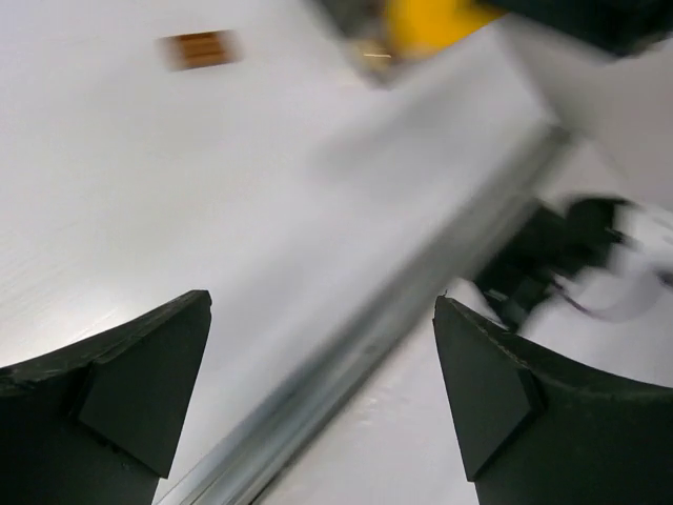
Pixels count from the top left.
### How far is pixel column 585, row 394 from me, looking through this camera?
About 6.1 cm

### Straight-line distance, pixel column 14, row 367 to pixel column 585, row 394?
About 10.1 cm

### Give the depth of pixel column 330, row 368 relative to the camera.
About 44.4 cm

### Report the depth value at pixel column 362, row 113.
About 52.2 cm

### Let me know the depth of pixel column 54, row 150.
About 37.0 cm

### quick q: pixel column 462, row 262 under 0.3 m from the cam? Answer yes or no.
No

